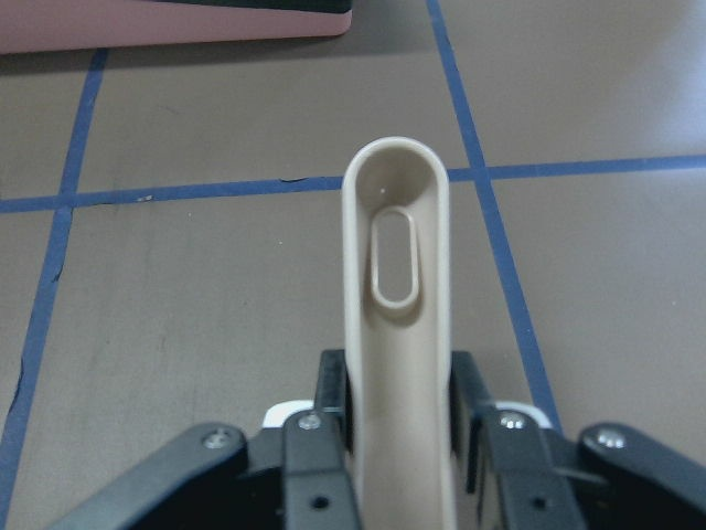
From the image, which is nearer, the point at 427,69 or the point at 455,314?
the point at 455,314

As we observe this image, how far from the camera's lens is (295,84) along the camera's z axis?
0.343 metres

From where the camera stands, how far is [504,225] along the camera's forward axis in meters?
0.287

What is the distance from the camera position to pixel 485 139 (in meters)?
0.320

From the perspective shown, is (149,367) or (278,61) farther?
(278,61)

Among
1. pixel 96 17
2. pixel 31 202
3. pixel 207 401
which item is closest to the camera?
pixel 207 401

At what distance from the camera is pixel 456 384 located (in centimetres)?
13.6

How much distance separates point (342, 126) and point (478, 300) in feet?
0.462

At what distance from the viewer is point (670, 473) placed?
9.2 cm

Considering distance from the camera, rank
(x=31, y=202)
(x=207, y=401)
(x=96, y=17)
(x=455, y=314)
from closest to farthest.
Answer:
(x=207, y=401)
(x=455, y=314)
(x=31, y=202)
(x=96, y=17)

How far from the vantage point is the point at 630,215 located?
0.291 m

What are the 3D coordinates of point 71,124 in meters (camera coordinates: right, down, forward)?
(-0.182, -0.087, 0.323)

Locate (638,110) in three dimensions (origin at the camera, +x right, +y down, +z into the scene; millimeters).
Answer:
(179, -98, 333)

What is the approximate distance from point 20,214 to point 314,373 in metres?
0.191

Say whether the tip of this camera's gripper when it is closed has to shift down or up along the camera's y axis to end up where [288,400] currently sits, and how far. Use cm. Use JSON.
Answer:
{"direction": "down", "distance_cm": 2.4}

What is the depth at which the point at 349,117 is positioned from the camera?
32.8 cm

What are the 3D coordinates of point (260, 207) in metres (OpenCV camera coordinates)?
(-0.057, -0.032, 0.292)

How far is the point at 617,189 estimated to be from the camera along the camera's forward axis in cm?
30.0

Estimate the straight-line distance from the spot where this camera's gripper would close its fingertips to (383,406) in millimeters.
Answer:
10

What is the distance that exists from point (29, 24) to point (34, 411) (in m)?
0.247

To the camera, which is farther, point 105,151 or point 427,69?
point 427,69

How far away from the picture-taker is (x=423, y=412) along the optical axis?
0.517 feet

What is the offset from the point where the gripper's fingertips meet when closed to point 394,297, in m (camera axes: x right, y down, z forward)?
(0.005, -0.022, 0.096)

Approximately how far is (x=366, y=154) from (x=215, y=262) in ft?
0.488

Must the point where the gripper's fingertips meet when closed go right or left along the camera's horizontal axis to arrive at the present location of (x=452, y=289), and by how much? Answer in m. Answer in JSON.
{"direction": "right", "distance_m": 0.036}

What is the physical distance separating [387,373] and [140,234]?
18.0 centimetres

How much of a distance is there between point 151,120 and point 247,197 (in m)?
0.089
